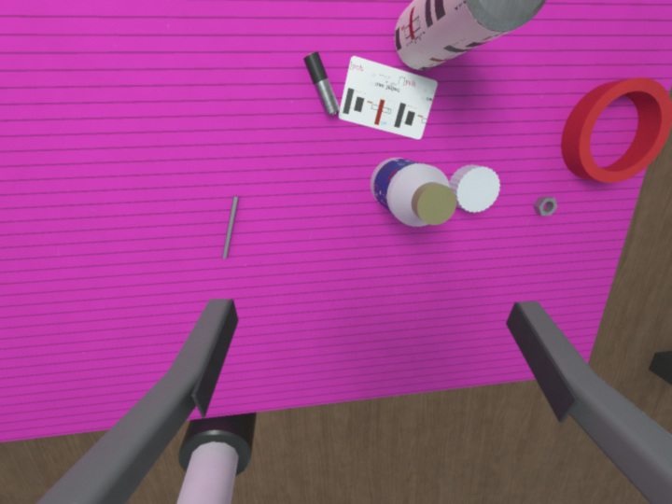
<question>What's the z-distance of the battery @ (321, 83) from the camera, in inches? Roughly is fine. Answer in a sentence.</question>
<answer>In camera coordinates, the battery @ (321, 83) has a depth of 11 inches.</answer>
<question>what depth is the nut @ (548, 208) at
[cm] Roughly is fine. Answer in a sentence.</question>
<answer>The camera sees the nut @ (548, 208) at a depth of 37 centimeters.</answer>
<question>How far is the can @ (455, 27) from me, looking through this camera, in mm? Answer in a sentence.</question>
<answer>The z-distance from the camera to the can @ (455, 27) is 199 millimeters.</answer>
